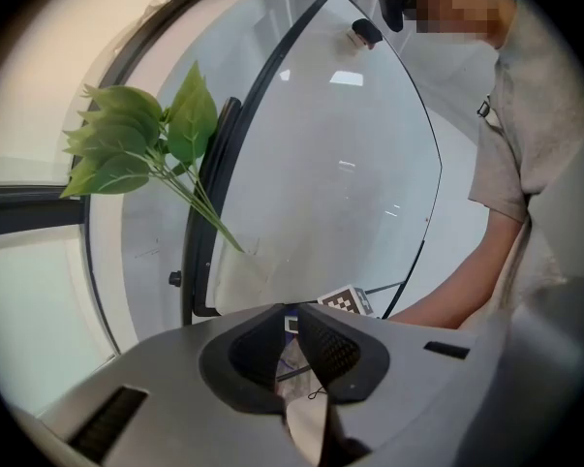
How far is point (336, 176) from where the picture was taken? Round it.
approximately 29 cm

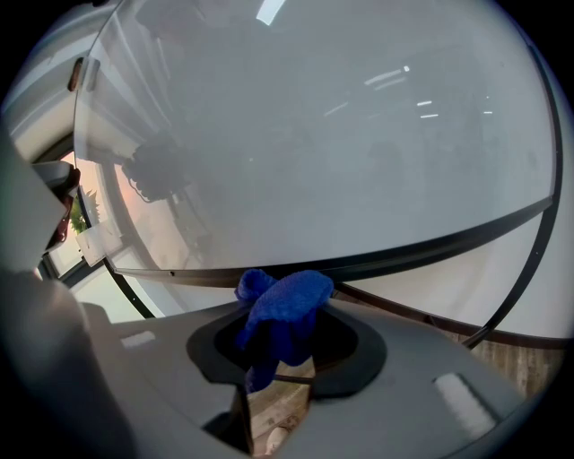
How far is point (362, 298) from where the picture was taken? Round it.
approximately 83 cm

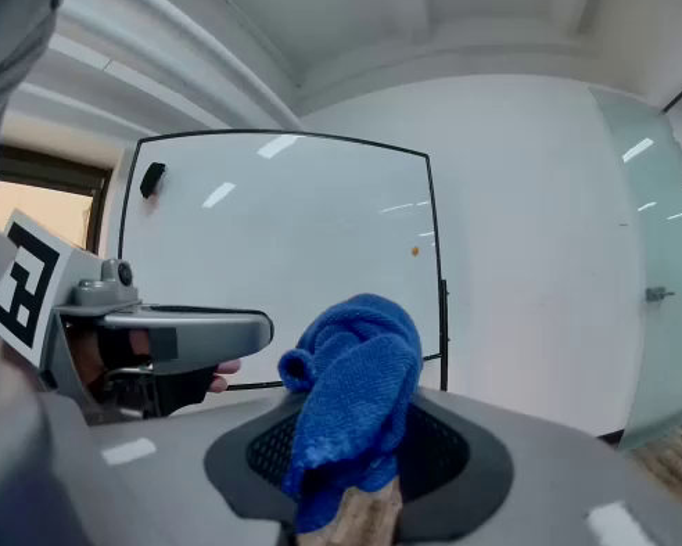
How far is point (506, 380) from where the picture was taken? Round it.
approximately 87 cm

